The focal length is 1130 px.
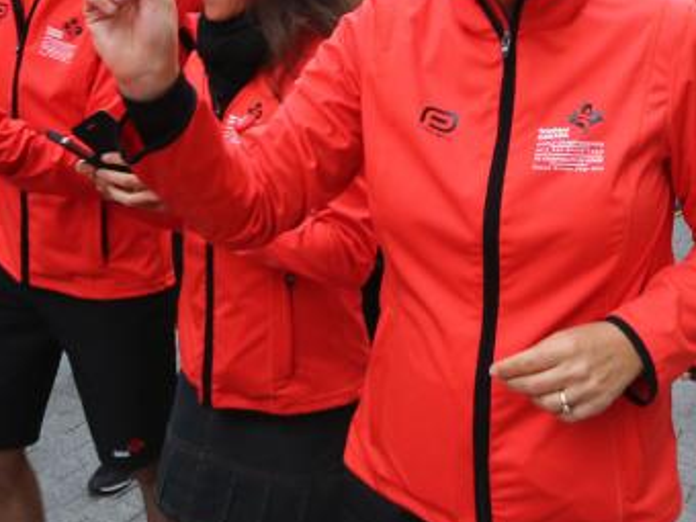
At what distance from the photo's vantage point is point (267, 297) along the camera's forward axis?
2.31 m

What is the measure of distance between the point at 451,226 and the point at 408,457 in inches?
15.9

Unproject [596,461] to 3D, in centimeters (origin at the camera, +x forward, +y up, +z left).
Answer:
(179, -32, -40)

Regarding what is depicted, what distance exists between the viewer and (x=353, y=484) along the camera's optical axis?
204 centimetres

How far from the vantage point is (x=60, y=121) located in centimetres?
283

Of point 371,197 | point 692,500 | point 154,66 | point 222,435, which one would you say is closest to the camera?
point 154,66

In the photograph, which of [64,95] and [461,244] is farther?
[64,95]

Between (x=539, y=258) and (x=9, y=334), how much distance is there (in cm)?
168

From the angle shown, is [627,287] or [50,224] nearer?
[627,287]

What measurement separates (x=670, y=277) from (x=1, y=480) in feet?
6.19

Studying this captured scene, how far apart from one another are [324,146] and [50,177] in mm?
929

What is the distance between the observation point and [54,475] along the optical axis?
14.3 feet

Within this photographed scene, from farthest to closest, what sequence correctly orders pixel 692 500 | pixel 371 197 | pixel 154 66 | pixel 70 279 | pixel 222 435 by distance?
pixel 692 500 > pixel 70 279 > pixel 222 435 > pixel 371 197 > pixel 154 66

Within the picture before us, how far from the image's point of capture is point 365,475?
2.00 meters

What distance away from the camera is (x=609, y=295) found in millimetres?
1774

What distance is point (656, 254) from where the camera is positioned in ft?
6.13

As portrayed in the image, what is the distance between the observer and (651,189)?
1777 mm

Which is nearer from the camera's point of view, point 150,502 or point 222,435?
point 222,435

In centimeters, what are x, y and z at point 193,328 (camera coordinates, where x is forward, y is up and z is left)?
(241, -14, 32)

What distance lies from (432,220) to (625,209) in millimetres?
305

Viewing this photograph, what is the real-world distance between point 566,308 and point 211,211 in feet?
1.91

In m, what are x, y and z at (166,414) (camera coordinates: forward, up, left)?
(2.95, -0.39, 0.46)

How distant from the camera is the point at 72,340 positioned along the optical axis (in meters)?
2.89
